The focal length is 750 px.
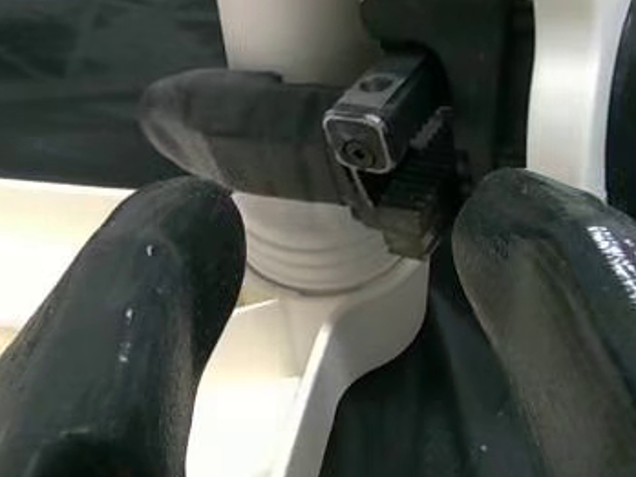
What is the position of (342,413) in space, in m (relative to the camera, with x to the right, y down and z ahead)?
(0.006, 0.045, 0.197)

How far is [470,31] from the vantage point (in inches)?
4.38

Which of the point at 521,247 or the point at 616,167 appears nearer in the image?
the point at 521,247

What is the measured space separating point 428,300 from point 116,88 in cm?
15.7

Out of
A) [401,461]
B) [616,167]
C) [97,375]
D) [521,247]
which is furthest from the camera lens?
[401,461]

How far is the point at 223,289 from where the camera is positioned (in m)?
0.102

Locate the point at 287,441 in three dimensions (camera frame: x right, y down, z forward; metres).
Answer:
(-0.007, 0.044, 0.165)

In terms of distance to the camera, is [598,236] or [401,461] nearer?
[598,236]

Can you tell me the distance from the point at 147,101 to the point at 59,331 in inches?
3.93

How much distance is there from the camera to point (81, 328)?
63mm

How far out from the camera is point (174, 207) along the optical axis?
0.295 feet

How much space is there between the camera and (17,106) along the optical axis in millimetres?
290

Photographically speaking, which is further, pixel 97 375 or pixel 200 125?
pixel 200 125

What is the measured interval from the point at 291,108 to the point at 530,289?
0.062m

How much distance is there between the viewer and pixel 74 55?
0.306 m

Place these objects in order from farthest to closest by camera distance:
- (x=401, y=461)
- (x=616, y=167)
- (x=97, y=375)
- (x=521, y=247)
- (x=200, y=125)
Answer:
(x=401, y=461) > (x=200, y=125) > (x=616, y=167) > (x=521, y=247) > (x=97, y=375)

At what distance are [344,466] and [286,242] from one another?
58mm

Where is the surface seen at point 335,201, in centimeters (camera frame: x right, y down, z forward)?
(0.3, -0.7, 13.2)

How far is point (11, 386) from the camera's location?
0.199 feet

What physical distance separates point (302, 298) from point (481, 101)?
0.277ft

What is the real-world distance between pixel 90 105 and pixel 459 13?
209mm

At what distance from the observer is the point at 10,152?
10.78 inches

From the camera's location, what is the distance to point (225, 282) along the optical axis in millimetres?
104
